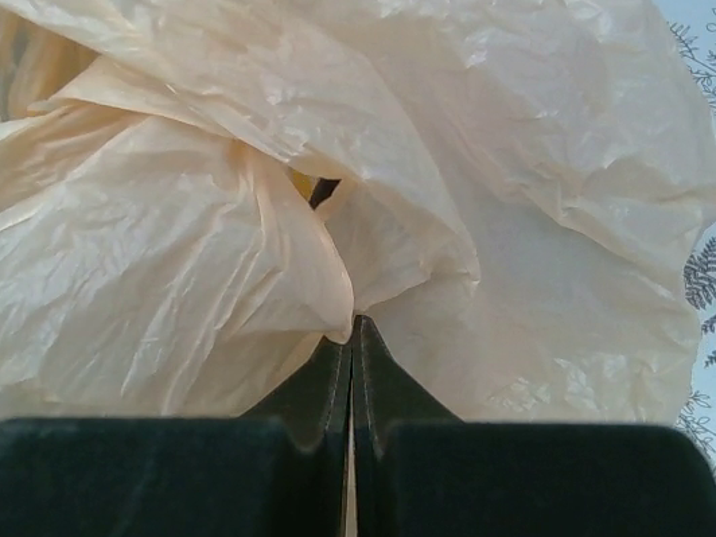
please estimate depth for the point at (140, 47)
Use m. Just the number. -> 0.099
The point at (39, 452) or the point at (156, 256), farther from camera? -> point at (156, 256)
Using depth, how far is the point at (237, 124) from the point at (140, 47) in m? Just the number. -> 0.023
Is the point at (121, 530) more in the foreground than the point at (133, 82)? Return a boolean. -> true
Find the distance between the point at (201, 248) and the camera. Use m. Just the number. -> 0.105
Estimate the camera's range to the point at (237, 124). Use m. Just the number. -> 0.105
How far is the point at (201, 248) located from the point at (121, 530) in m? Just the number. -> 0.080
